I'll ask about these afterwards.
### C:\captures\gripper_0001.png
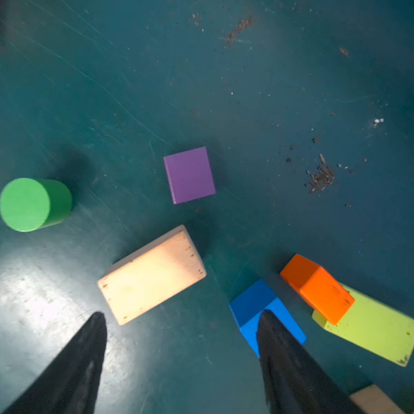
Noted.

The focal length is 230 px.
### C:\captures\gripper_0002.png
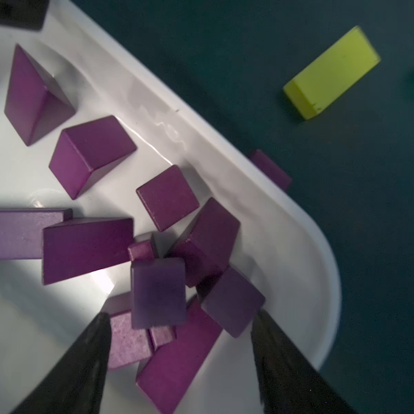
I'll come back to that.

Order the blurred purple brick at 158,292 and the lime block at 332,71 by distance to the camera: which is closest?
blurred purple brick
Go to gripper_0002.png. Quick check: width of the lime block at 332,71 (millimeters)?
30
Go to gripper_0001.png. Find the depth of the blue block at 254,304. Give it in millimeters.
149
